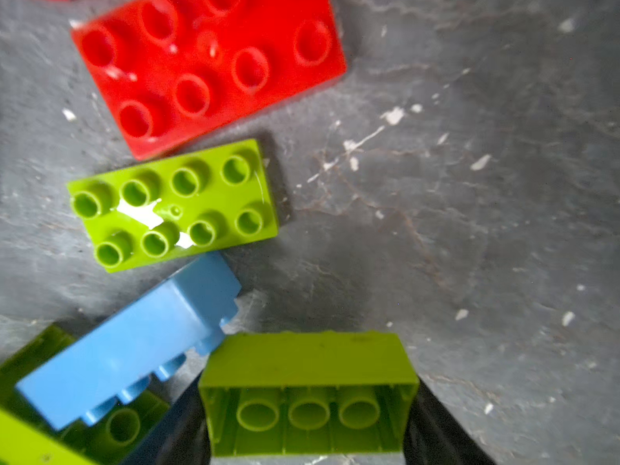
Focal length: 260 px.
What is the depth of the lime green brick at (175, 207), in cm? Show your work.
Actual span ~ 6.3 cm
Edge pixels: (86, 228), (267, 187)
Apparent span = sqrt((267 - 86)**2 + (228 - 187)**2) = 186 px
Depth = focal length * actual span / apparent span = 260 * 6.3 / 186 = 8.8 cm
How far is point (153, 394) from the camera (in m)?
0.123
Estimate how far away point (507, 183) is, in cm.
10.0
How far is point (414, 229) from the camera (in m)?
0.104
